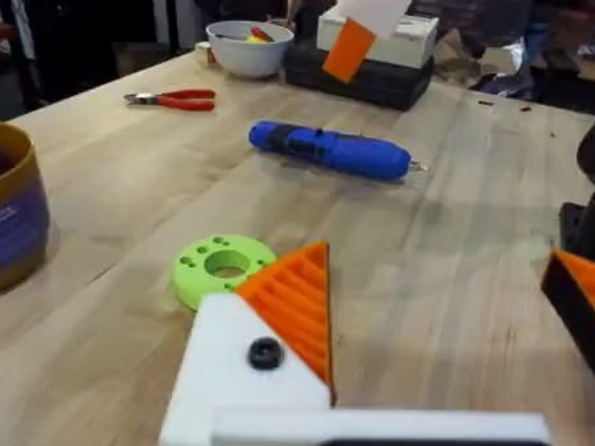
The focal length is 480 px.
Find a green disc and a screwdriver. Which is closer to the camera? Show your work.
Green disc: pixel (214, 264), depth ≈ 41.7 cm
Screwdriver: pixel (372, 158), depth ≈ 56.8 cm
Depths: 41.7 < 56.8
Closer to the camera: green disc
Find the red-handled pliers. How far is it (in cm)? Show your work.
Position in the image: (193, 100)
Edge pixels: (126, 100), (213, 100)
Apparent span = 213 - 126 = 87 px
Physical span ≈ 12.7 cm
Depth = focal length * physical span / apparent span = 480 * 12.7 / 87 = 70.1 cm
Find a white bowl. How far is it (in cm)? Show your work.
Position in the image: (248, 59)
Edge pixels: (212, 49), (286, 49)
Apparent span = 286 - 212 = 74 px
Physical span ≈ 12.6 cm
Depth = focal length * physical span / apparent span = 480 * 12.6 / 74 = 81.7 cm
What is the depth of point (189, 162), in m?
0.59
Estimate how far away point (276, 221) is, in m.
0.50
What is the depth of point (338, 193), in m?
0.56
